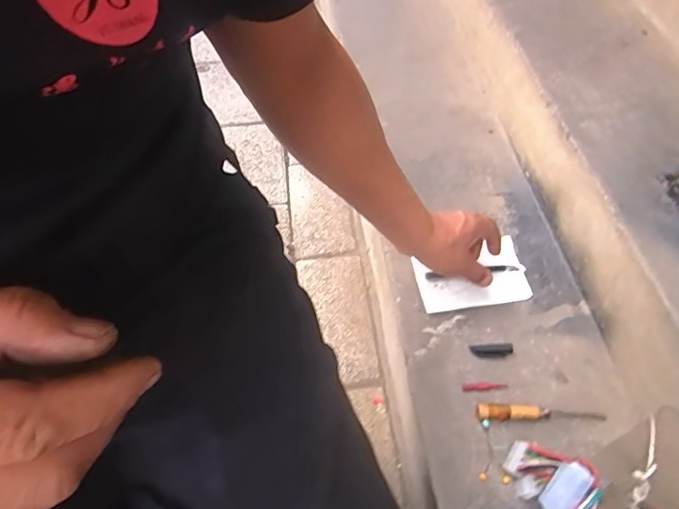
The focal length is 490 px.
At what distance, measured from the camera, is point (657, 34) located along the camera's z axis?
0.776 meters

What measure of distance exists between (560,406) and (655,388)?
4.04 inches

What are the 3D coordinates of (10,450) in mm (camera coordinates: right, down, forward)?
(-105, 62, 167)

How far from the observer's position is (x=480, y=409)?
56.0 centimetres

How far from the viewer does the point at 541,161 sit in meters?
0.723

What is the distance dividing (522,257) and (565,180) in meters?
0.122

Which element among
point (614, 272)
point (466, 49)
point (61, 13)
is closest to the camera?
point (61, 13)

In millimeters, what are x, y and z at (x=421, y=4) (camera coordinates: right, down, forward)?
(184, -561, 1077)

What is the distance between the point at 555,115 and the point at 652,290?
0.289 metres

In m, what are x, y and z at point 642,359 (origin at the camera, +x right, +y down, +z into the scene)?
(0.333, 0.115, 0.525)

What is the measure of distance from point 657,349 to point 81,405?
0.532 metres

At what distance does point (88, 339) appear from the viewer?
7.71 inches

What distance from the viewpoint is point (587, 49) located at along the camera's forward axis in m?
0.754

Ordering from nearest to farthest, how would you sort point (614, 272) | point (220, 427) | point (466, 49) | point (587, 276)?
point (220, 427)
point (614, 272)
point (587, 276)
point (466, 49)

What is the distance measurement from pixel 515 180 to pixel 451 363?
0.336 metres

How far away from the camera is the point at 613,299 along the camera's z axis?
57.9 cm

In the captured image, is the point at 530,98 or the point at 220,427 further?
the point at 530,98

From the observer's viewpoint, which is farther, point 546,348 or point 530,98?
point 530,98

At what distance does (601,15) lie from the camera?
83.2cm

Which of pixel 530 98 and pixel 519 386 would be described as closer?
pixel 519 386

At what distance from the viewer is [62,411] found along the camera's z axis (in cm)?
17.5

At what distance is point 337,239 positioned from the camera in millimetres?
944

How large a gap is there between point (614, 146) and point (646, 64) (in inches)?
10.23
